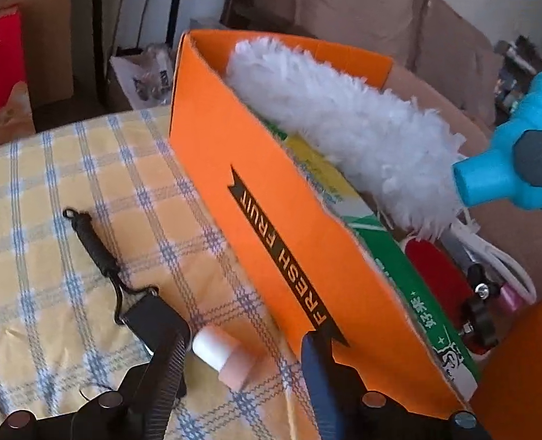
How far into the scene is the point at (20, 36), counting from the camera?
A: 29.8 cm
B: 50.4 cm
A
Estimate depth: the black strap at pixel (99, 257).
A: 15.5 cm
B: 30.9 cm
A
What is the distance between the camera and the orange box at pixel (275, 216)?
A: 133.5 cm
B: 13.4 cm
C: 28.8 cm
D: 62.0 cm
B
